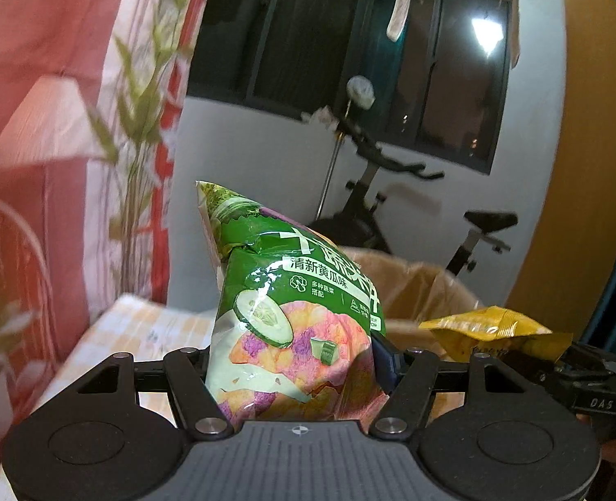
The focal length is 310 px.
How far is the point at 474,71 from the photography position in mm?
1295

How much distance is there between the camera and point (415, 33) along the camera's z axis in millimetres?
1516

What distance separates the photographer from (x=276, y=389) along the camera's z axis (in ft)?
0.306

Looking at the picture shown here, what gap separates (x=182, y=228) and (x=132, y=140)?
68.6 centimetres

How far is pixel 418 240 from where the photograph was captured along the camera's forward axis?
1.554 metres

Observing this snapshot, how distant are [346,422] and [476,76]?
184.4 cm

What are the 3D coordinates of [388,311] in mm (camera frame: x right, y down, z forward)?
(139, 103, 505)

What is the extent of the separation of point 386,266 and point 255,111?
108.4 cm

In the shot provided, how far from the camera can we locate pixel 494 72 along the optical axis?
1.214m

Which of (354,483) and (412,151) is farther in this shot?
(412,151)

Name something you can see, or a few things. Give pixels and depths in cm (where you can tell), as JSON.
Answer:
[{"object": "yellow checked cloth", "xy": [144, 334], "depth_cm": 48.6}, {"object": "pink-and-red curtain", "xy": [62, 150], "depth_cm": 31.8}, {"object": "yellow bag", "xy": [492, 330]}, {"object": "green cucumber-flavour chip bag", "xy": [291, 313], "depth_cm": 10.7}]

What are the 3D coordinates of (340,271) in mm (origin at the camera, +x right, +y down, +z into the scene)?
(14, 9, 132)

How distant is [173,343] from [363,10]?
220.7 cm

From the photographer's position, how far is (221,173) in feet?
4.088

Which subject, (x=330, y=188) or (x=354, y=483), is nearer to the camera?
(x=354, y=483)

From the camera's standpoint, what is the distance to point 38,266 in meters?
0.312

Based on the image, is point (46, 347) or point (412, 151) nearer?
point (46, 347)

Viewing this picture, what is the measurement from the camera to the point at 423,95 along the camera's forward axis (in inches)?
60.73
